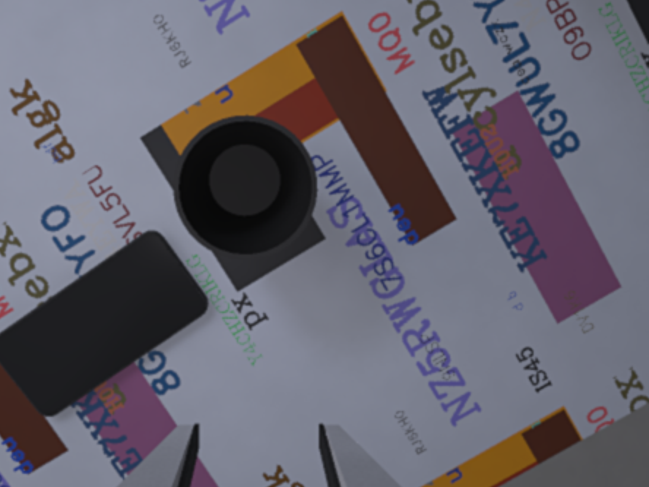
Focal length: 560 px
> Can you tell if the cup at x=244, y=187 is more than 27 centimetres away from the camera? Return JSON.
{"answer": true}
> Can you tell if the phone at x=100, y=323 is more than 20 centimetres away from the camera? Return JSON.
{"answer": true}
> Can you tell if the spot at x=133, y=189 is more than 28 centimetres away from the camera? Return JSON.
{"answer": true}
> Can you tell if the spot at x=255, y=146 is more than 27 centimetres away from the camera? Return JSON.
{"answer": true}
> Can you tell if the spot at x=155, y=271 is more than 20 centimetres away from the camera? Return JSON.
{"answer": true}
